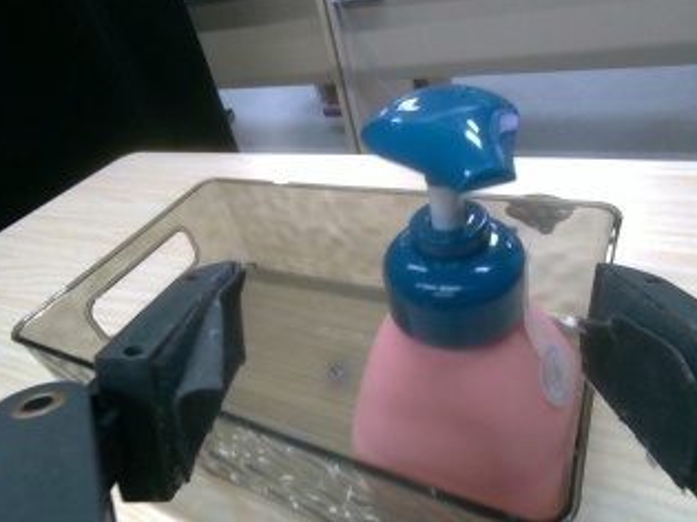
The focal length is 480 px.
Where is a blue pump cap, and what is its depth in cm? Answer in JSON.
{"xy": [443, 129], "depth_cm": 8.6}
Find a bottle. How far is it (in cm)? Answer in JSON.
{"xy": [465, 421], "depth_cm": 12.4}
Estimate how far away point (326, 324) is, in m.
0.306
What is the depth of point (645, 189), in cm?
35.2
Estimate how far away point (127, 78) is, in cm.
135.5
